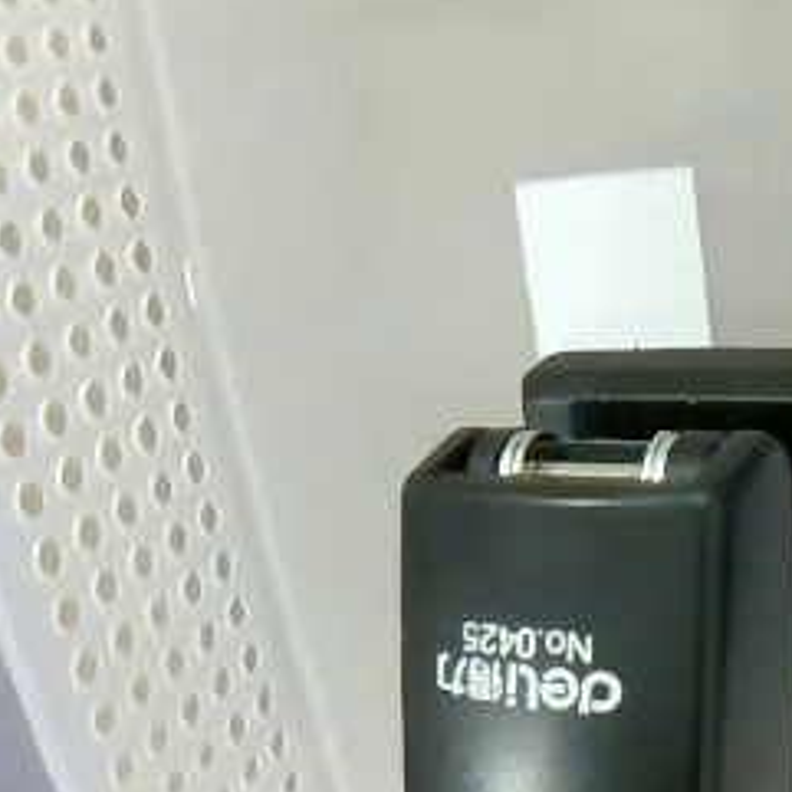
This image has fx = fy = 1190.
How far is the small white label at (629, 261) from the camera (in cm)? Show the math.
Real size ≈ 3.5 cm
Edge pixels: (524, 273), (701, 254)
Size in pixels = √((701 - 524)² + (273 - 254)²) = 178 px
Distance from the camera = focal length · real size / size in pixels = 1190 · 3.5 / 178 = 23.4 cm
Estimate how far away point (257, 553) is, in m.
0.273
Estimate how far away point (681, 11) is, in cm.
20.2
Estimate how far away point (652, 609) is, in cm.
8.7
